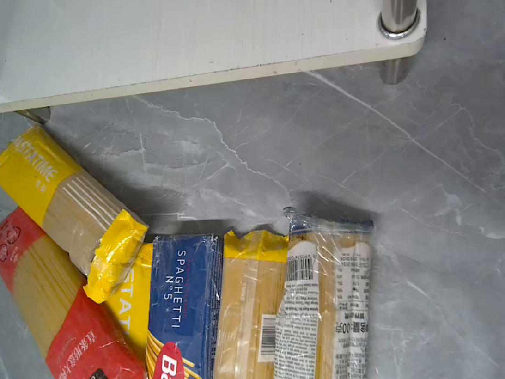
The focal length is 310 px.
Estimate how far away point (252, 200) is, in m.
0.33
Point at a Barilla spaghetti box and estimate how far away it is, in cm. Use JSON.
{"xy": [187, 258], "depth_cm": 30.2}
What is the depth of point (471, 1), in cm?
29.1
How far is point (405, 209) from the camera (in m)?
0.28
